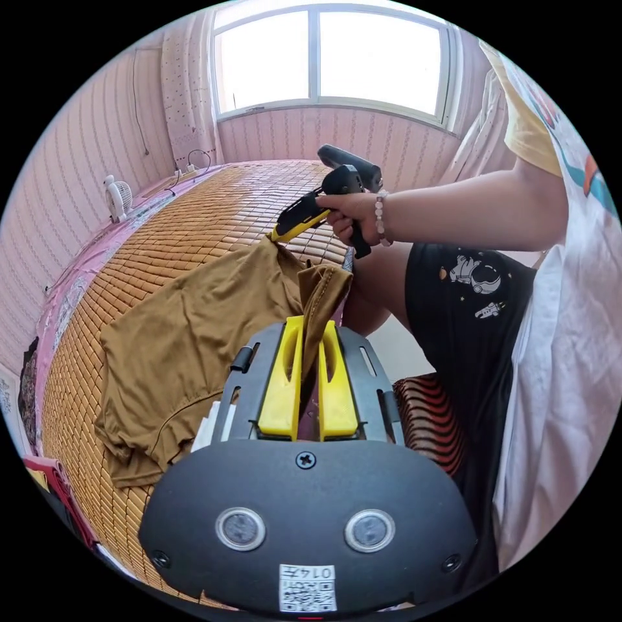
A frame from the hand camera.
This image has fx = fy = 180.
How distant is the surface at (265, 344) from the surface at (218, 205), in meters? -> 0.675 meters
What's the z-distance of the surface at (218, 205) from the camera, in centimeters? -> 52.6 centimeters
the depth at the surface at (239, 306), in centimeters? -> 27.1 centimeters
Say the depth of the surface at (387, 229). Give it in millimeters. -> 209 millimeters
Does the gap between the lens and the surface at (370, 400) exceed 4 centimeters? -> yes
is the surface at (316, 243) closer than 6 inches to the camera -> no
